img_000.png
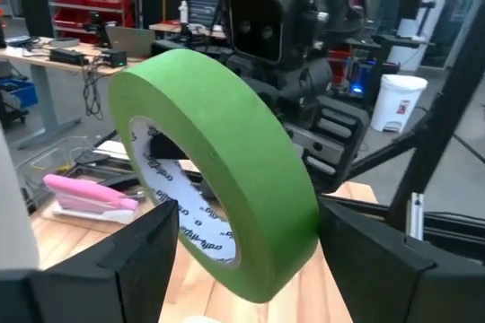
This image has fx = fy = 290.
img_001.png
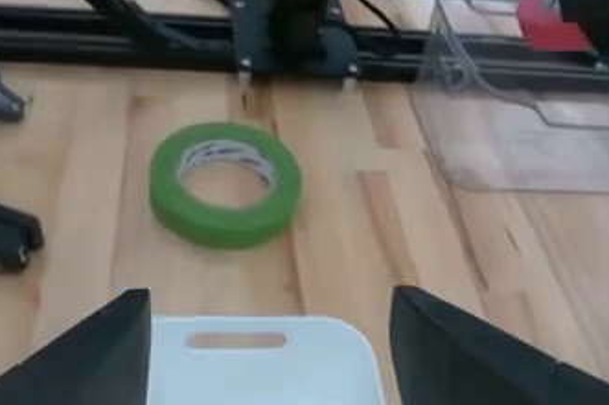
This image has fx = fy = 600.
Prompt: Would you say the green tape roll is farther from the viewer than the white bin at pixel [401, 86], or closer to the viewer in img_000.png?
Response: closer

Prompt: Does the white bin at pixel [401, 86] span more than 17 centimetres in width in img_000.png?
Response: yes

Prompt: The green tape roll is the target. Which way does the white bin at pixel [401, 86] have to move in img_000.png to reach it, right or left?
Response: left

